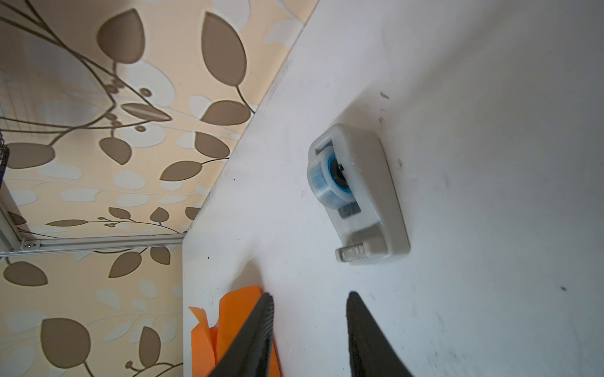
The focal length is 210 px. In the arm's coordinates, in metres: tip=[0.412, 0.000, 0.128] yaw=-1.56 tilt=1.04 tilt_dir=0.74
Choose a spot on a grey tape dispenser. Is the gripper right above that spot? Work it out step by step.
Grey tape dispenser: pixel (359, 196)
Where the gripper would land: (416, 273)
Gap right in the image ~ -0.021 m
Gap up in the image ~ 0.056 m
Image right, in the arm's axes = (cos(yaw), sin(yaw)) = (cos(-1.56), sin(-1.56)) = (0.011, -1.000)
Image up, in the arm's axes = (-sin(yaw), cos(yaw)) = (1.000, 0.011)
Move = gap right * image right + gap up * image up = -0.021 * (0.011, -1.000) + 0.056 * (1.000, 0.011) = (0.056, 0.022) m
Goal = tip + move = (0.412, 0.000) + (0.056, 0.022) = (0.468, 0.022) m
Length of the move = sqrt(0.056**2 + 0.022**2) = 0.060 m
Lined up (within 0.02 m)? 0.060 >= 0.02, so no
